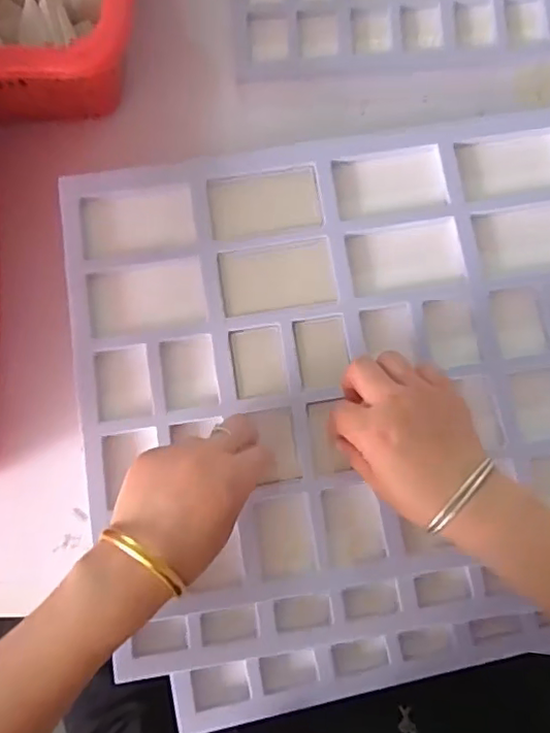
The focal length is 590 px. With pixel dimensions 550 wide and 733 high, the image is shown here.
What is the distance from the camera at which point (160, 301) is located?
465mm

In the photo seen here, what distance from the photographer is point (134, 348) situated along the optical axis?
0.46 m

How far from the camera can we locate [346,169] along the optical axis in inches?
18.81

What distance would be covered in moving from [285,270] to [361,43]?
278mm

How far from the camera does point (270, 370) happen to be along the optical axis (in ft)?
1.47

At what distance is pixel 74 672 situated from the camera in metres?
0.32

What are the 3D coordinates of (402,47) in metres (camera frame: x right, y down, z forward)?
(0.127, -0.315, 0.571)

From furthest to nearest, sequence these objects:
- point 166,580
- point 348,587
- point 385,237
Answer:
point 385,237
point 348,587
point 166,580

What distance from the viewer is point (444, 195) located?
1.540 ft

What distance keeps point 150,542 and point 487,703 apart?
0.31 metres

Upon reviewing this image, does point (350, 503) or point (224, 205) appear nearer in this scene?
point (350, 503)

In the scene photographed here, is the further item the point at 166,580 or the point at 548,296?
the point at 548,296

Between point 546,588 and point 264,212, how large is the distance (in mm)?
333

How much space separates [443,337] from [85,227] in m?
0.30

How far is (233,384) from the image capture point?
45.1 centimetres

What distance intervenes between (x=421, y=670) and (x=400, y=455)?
178mm

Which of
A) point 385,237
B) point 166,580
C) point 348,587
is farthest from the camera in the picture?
point 385,237

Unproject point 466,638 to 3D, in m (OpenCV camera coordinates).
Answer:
(0.141, 0.199, 0.424)

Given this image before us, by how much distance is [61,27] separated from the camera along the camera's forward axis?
1.581 ft

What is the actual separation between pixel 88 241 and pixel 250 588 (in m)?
0.29

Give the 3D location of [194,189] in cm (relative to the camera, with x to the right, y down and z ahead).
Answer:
(-6.5, -14.5, 48.0)

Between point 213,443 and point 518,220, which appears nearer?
point 213,443

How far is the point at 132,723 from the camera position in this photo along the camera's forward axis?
50.7 centimetres
